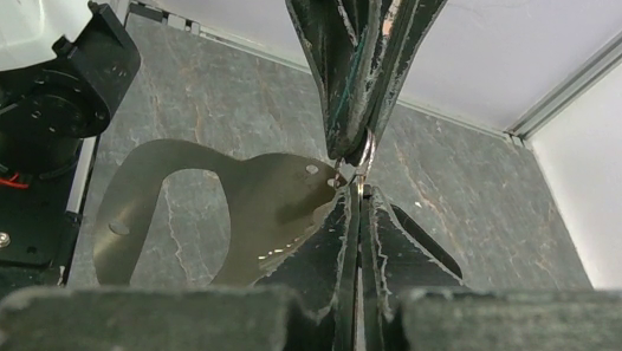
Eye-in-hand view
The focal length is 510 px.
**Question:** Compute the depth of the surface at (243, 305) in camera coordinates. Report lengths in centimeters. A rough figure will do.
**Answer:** Somewhere near 3 centimeters.

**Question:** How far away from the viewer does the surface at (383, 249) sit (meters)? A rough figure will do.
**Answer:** Close to 0.10 meters.

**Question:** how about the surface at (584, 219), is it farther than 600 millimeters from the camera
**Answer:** yes

